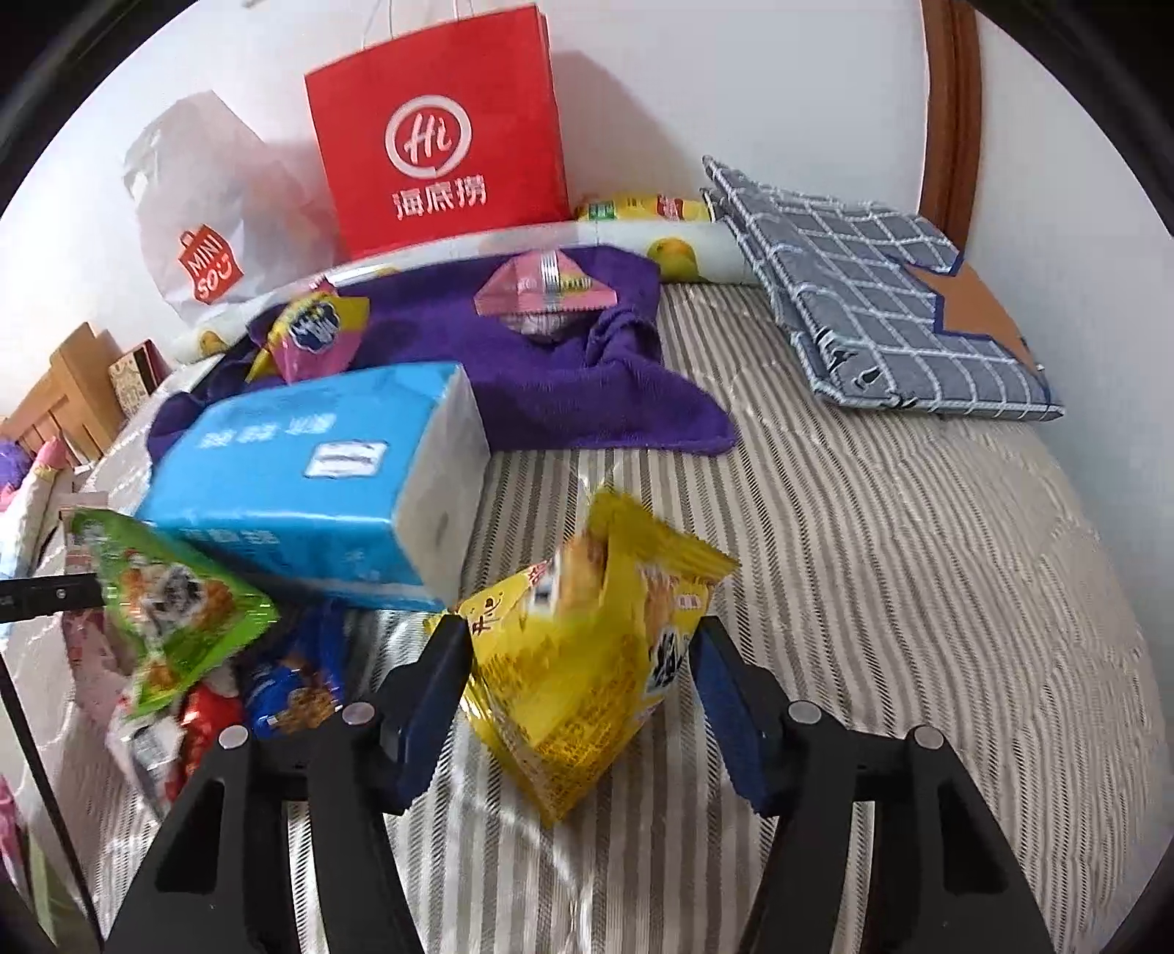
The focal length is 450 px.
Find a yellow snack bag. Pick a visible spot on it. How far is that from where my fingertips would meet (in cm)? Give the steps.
Where the fingertips would meet: at (584, 635), depth ≈ 12.9 cm
Yellow snack bag: at (580, 643), depth ≈ 9.7 cm
Ahead = object depth − fingertip depth = 9.7 − 12.9 = -3.2 cm
Right of the fingertips ≈ -0.1 cm
Down from the fingertips ≈ -0.7 cm
Total distance = √(ahead² + right² + down²) = √((-3.2)² + (-0.1)² + (-0.7)²) = 3.3 cm
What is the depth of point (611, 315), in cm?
21.6
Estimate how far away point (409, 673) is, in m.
0.086
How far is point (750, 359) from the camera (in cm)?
26.2
